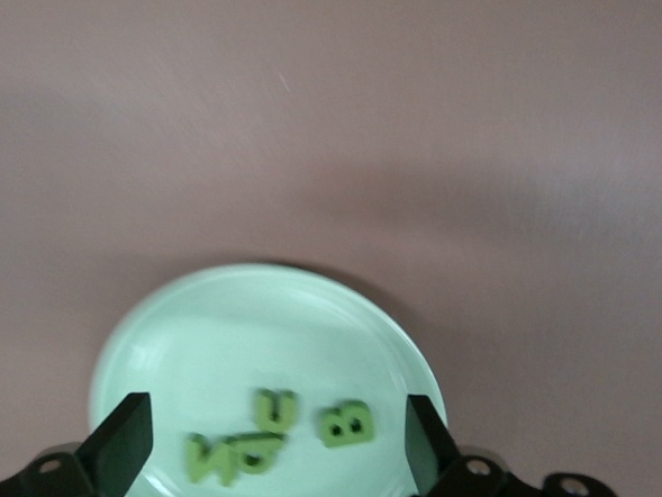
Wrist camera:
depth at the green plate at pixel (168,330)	0.252 m
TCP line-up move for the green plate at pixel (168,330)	left by 0.070 m, up by 0.011 m
